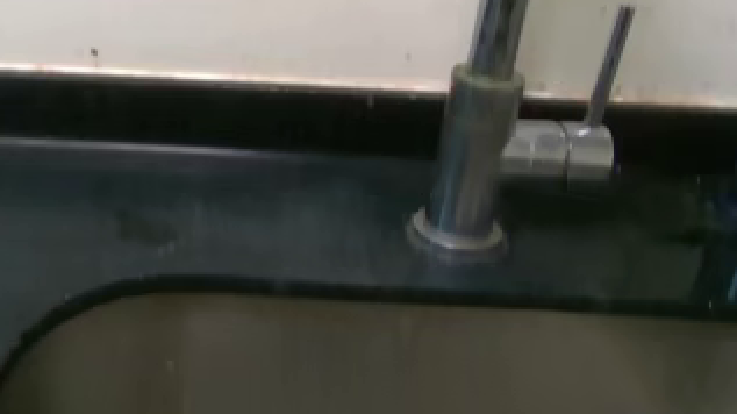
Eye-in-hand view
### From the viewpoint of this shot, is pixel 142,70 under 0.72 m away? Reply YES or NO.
YES

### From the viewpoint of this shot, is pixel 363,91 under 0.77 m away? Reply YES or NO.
YES

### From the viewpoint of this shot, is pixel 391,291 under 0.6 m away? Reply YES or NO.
YES

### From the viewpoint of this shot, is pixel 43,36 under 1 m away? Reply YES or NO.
YES

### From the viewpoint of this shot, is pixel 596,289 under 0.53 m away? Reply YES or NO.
YES

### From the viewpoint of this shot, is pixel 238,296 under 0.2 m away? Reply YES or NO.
NO

